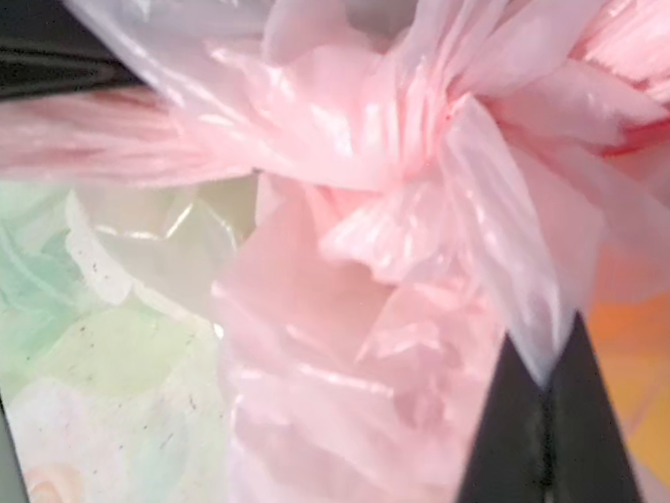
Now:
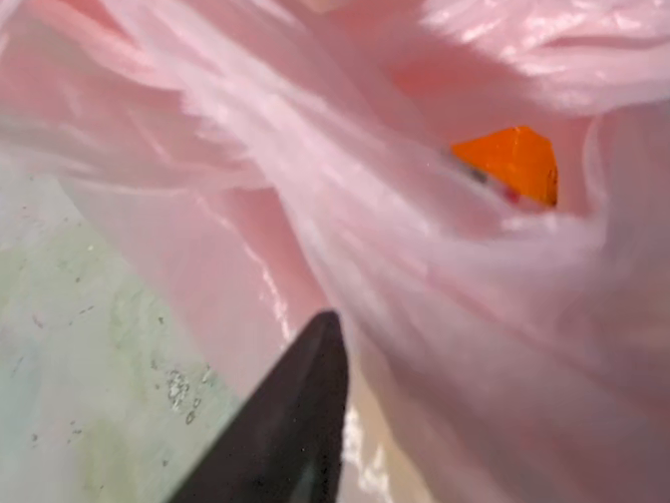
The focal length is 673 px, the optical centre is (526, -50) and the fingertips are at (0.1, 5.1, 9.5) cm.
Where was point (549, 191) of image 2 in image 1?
out of view
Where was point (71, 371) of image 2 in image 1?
[210, 466]
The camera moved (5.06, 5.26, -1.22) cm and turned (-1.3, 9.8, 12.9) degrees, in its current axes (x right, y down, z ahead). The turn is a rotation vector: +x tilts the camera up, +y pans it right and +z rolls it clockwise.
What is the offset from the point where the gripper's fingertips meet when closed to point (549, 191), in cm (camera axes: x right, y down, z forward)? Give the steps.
Match in image 1: out of view, so can't triangulate
Depth by eye ≈ 12.7 cm
Right of the camera ≈ 0.4 cm
Down from the camera ≈ 4.2 cm
From the fingertips = (right, down, depth) - fingertips = (0.4, 4.2, 12.7) - (0.1, 5.1, 9.5) = (0.3, -0.9, 3.2) cm
Between the fingers? no
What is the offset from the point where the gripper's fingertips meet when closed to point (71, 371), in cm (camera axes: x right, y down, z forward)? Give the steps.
Match in image 1: (210, 466)
Lens distortion: small
Corrected for the turn = (210, 466) rotated by (1.3, -9.8, -12.9) degrees = (201, 559)
Parallax in y = 559 - 371 = 188 px
Pixels from centre = 559 - (-50) = 609 px
Depth = (focal length * move down - pixels from centre * move ahead) / parallax = (673 * 5.26 - 609 * (-1.22)) / 188 = (3539.98 - (-742.98)) / 188 = 4282.96 / 188 = 22.8 cm
Right of the camera ≈ -15.5 cm
Down from the camera ≈ 13.3 cm
From the fingertips = (right, down, depth) - fingertips = (-15.5, 13.3, 22.8) - (0.1, 5.1, 9.5) = (-15.6, 8.2, 13.3) cm
Between the fingers? no
